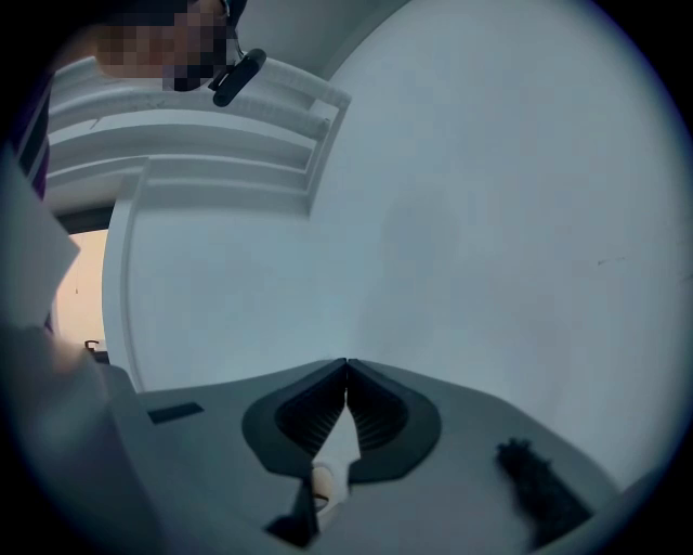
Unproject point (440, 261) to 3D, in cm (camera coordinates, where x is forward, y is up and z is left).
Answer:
(38.5, 3.8, -23.8)

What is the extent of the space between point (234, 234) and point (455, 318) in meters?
0.97

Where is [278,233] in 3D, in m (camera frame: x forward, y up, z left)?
(0.869, 0.242, 0.385)

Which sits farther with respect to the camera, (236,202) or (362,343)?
(236,202)

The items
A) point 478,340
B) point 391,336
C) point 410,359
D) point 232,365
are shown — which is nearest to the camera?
point 478,340

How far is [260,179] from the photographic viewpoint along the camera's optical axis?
853 mm

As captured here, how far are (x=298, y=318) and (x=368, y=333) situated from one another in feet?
1.36

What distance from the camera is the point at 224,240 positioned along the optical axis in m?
0.69

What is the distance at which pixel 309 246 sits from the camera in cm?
97.1

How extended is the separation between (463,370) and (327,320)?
657 millimetres

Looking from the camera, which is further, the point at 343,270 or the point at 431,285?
the point at 343,270

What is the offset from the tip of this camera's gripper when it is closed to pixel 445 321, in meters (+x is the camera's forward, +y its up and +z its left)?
(0.271, -0.063, -0.261)

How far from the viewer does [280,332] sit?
0.77 metres

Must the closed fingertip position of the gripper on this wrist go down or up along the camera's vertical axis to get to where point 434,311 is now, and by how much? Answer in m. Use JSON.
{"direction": "down", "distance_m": 0.041}

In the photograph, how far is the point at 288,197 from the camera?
3.113 feet

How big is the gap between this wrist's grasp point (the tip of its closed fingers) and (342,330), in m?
0.67

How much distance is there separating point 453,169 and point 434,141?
113mm

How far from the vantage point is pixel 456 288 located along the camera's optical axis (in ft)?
1.16

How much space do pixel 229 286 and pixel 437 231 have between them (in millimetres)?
852

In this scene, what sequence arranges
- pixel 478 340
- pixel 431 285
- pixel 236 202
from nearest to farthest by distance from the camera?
pixel 478 340
pixel 431 285
pixel 236 202

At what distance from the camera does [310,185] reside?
3.216 feet

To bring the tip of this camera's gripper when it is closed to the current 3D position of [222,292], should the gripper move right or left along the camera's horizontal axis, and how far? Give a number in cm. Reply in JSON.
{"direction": "left", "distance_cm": 56.6}

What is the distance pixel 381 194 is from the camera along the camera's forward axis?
1.720 feet

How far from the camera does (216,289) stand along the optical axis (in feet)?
2.06

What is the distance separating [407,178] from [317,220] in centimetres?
58.2

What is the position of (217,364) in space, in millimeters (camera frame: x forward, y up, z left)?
(561, -392, 577)

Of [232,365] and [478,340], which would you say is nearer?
[478,340]
